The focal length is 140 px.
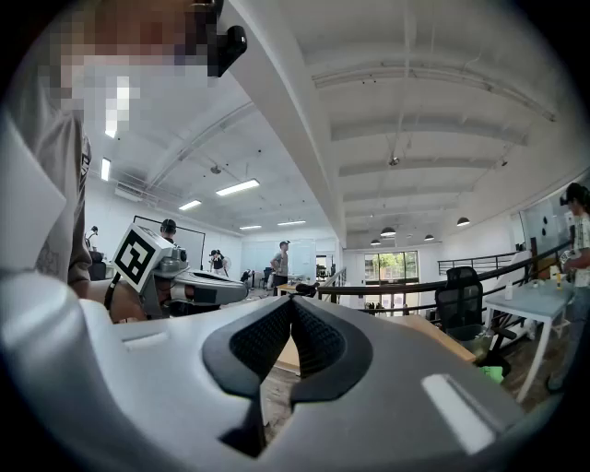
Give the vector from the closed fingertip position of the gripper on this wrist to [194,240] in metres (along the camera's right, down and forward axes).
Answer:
(-1.707, 0.108, 2.012)

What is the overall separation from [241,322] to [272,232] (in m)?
6.822

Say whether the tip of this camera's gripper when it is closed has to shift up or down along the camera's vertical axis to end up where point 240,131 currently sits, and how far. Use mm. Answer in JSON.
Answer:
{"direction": "up", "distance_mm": 2013}

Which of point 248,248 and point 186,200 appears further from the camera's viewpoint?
point 248,248

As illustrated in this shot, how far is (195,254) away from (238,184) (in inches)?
63.90

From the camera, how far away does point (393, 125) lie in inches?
74.85

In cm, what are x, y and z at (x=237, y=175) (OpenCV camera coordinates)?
(-164.7, -161.6, 374.7)

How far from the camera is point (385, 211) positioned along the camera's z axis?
5.260 meters

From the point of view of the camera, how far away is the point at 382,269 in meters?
6.081

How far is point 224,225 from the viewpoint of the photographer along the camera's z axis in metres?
6.349

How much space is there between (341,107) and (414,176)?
3.289 m

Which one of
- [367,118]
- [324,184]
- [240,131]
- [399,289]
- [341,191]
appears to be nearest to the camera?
[399,289]

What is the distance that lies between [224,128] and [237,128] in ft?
1.140

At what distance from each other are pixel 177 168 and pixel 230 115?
2.644 meters

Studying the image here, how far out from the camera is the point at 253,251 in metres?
6.790

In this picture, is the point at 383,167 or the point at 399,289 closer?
the point at 399,289

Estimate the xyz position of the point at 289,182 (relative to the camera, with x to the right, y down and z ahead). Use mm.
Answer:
(-122, -1498, 4208)

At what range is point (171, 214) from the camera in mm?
4388

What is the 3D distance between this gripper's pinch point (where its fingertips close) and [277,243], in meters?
6.570

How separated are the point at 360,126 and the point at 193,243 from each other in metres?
3.729

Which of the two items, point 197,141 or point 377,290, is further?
point 197,141

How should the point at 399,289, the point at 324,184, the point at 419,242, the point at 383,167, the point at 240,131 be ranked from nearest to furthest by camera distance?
the point at 399,289 < the point at 324,184 < the point at 240,131 < the point at 383,167 < the point at 419,242

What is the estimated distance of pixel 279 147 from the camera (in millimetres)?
2826

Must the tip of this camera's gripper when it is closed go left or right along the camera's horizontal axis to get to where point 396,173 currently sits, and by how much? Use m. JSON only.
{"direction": "right", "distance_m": 3.023}

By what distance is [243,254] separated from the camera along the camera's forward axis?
6.887 meters

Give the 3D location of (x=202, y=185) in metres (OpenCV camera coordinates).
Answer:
(-3.080, -1.522, 4.081)

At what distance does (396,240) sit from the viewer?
20.153ft
